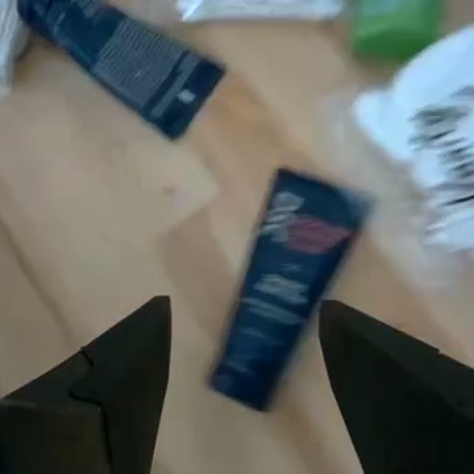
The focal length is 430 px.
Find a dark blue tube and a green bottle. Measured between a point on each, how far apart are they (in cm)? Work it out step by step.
Dark blue tube: pixel (316, 212), depth ~ 19.9 cm
Green bottle: pixel (395, 26), depth ~ 18.7 cm
Gap across the image ~ 8.8 cm
Depth gap = 19.9 - 18.7 = 1.2 cm
Total distance = sqrt(gap across the image**2 + depth gap**2) = sqrt(8.8**2 + 1.2**2) = 8.9 cm
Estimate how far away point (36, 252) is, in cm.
22.8
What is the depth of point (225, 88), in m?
0.22
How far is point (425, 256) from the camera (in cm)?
19.5
